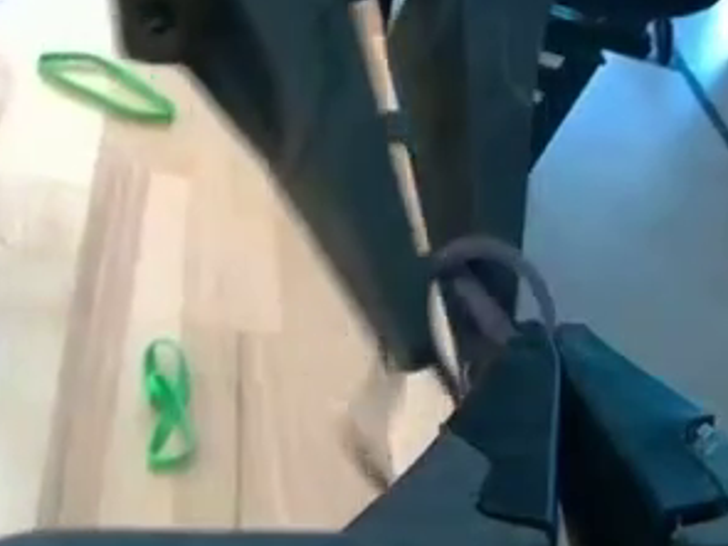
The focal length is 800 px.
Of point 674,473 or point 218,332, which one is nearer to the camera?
point 674,473

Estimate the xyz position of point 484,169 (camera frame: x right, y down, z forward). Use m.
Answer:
(0.018, -0.015, 0.115)

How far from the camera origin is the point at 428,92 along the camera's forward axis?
13.1cm

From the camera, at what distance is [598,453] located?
74 mm

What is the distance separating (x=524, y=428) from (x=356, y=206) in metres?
0.04

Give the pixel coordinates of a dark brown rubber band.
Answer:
(484, 277)

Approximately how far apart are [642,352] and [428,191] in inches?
66.49

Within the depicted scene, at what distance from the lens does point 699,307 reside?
1.87m

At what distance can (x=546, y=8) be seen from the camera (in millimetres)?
119

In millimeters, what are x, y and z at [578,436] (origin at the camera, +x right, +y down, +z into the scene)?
(22, 17, 80)

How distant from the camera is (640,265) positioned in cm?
191.1

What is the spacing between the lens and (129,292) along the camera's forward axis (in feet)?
1.25

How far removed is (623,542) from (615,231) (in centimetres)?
201.0

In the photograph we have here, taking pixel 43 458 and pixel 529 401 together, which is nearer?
pixel 529 401

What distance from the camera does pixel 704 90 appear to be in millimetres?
2762

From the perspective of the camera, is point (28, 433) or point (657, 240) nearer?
point (28, 433)

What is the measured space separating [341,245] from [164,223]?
32.1 cm

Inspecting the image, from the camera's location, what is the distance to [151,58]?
0.476ft
